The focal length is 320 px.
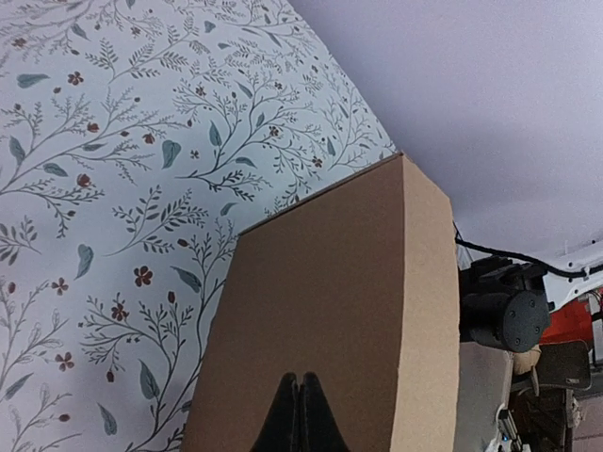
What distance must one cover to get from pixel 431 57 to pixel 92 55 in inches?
23.09

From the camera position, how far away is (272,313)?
207mm

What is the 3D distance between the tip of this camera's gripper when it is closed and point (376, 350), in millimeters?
54

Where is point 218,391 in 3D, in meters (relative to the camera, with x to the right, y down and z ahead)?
(-0.058, 0.122, 0.205)

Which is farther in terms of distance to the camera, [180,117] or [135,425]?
[180,117]

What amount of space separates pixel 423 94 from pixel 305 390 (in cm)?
66.0

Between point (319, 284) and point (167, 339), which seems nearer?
point (319, 284)

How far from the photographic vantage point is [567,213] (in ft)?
1.83

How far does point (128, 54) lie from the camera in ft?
0.93

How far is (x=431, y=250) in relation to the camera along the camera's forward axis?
17.0cm

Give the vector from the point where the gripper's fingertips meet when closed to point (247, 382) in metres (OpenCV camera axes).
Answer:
(-0.033, 0.051, 0.095)

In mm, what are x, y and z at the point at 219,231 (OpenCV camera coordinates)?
(-75, 9, 297)

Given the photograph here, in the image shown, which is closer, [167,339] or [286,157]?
[167,339]

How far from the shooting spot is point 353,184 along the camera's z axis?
215mm

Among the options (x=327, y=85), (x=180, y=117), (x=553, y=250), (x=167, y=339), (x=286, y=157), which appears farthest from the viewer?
(x=553, y=250)

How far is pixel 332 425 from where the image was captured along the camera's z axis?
0.07 meters

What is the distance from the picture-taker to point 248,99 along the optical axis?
38.3 cm

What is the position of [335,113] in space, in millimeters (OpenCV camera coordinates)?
(62, -180, 514)

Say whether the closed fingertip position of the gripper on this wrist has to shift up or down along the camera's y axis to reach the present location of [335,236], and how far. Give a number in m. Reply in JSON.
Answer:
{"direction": "up", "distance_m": 0.043}

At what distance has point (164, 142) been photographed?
0.936 feet

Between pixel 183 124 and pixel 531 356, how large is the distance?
2.32 m

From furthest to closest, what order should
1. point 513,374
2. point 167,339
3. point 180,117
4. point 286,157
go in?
point 513,374
point 286,157
point 180,117
point 167,339

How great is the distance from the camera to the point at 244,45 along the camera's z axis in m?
0.42

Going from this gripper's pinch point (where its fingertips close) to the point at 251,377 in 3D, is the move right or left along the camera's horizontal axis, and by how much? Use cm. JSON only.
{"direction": "left", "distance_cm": 3.1}

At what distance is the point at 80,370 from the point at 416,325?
0.22 m

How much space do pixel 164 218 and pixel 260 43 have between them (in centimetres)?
33.2

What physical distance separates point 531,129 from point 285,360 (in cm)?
65.2
